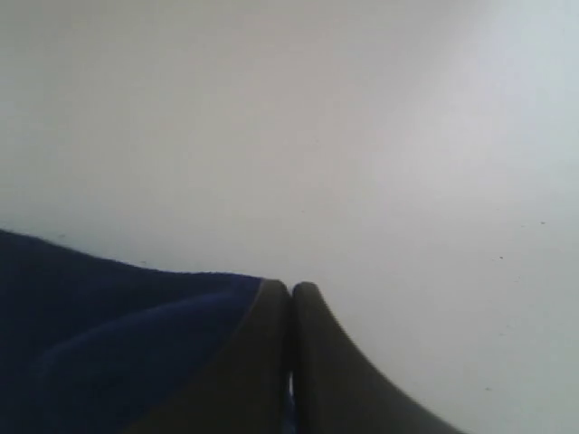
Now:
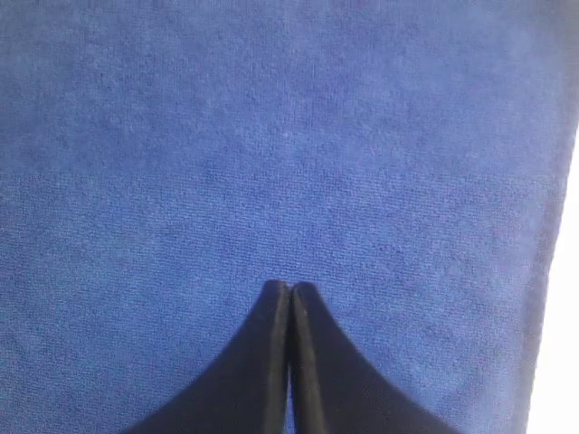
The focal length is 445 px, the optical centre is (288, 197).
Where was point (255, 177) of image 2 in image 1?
[189, 227]
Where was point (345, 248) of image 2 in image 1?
[234, 265]
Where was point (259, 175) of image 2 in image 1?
[191, 226]
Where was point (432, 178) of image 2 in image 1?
[280, 232]
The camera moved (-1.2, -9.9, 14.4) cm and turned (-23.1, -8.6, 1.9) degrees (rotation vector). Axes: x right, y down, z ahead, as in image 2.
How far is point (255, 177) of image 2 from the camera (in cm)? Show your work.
Same point in image 1: (189, 227)
Lens distortion: small
With the camera's turn undone = (189, 227) rotated by (23.1, 8.6, -1.9) degrees = (253, 45)
Shift in y = 45 − 177 = -132 px
Pixels from centre = 45 − 197 = -152 px
Depth = (focal length × move down − pixels from centre × move ahead) ÷ shift = (445 × (-9.9) − (-152) × 14.4) ÷ (-132) = (-4405.5 − (-2188.8)) ÷ (-132) = -2216.7 ÷ (-132) = 16.8 cm
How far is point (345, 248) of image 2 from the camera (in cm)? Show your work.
Same point in image 1: (234, 265)
Lens distortion: small
With the camera's turn undone = (234, 265) rotated by (23.1, 8.6, -1.9) degrees = (301, 83)
Shift in y = 83 − 248 = -165 px
Pixels from centre = 83 − 197 = -114 px
Depth = (focal length × move down − pixels from centre × move ahead) ÷ shift = (445 × (-9.9) − (-114) × 14.4) ÷ (-165) = (-4405.5 − (-1641.6)) ÷ (-165) = -2763.9 ÷ (-165) = 16.8 cm
